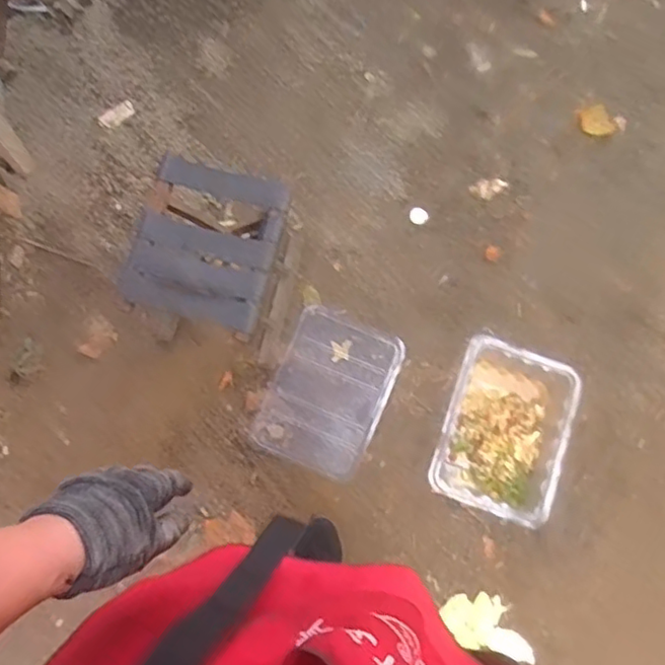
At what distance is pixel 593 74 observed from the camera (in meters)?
1.482

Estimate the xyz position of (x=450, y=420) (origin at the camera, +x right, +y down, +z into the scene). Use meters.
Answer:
(0.237, 0.176, 1.251)

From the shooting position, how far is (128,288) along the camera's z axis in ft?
3.576

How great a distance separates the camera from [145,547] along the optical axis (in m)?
0.433

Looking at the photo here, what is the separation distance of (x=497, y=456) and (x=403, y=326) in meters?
0.333

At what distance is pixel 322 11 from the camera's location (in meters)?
1.511

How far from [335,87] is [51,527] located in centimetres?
130.8

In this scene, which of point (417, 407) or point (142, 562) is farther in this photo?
point (417, 407)

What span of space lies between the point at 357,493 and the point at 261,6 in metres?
1.157

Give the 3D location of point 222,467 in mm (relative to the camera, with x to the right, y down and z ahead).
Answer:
(-229, 281, 1296)

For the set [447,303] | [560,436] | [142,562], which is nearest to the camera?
[142,562]

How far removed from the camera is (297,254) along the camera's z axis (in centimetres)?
137.3

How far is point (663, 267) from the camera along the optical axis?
1392 mm

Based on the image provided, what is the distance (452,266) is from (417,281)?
8.9 centimetres

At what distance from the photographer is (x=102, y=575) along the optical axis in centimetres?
40.9

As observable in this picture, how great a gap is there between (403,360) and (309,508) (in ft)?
1.205

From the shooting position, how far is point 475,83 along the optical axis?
4.855ft

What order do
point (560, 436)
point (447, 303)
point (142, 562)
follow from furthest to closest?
point (447, 303) → point (560, 436) → point (142, 562)

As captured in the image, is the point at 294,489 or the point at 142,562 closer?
the point at 142,562

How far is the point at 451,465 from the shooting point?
1.264 meters

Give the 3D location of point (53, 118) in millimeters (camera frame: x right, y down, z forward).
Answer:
(-637, -489, 1421)

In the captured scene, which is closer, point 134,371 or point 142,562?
point 142,562

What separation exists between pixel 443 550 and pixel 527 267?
25.20 inches
